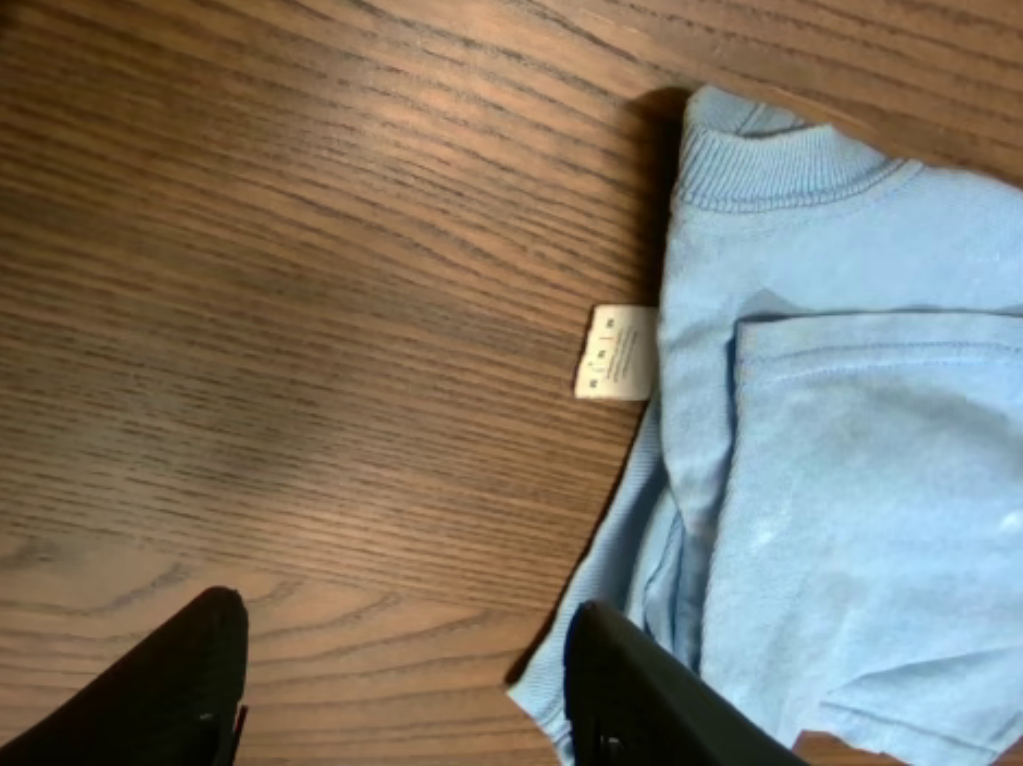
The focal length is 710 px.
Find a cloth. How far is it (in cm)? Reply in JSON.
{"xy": [852, 538], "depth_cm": 20.2}
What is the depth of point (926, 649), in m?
0.230
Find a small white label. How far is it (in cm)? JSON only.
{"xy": [619, 351], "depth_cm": 19.1}
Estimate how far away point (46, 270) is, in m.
0.160
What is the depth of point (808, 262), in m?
0.177
